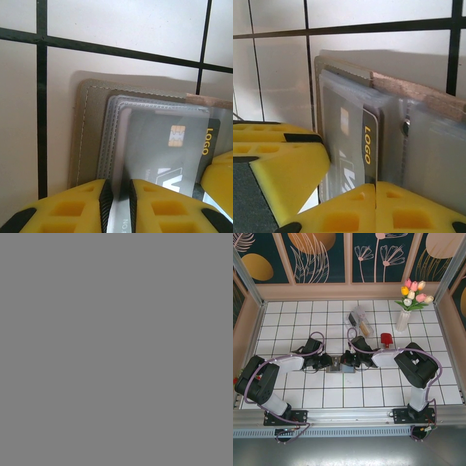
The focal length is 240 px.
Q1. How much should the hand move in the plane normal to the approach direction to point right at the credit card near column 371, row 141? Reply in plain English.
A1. Needs 0.2 cm to the left and 1.9 cm up to point at the credit card near column 371, row 141.

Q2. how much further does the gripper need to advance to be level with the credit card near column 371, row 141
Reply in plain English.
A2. 1.0 cm along the approach axis.

